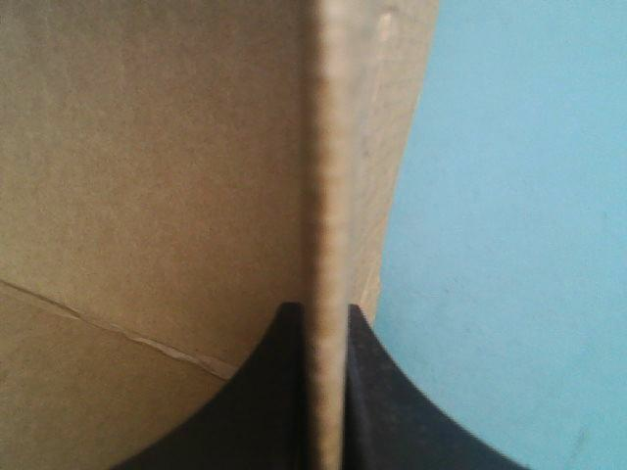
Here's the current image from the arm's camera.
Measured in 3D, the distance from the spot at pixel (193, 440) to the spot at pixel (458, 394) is 0.278 meters.
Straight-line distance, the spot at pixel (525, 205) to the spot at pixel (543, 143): 0.046 meters.
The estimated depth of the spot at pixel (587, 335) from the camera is 0.312 meters.
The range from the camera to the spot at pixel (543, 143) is 0.339 meters.
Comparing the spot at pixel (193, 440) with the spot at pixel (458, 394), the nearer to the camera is the spot at pixel (193, 440).
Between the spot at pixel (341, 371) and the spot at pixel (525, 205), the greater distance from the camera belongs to the spot at pixel (525, 205).
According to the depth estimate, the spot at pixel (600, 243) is 0.323 meters from the camera.
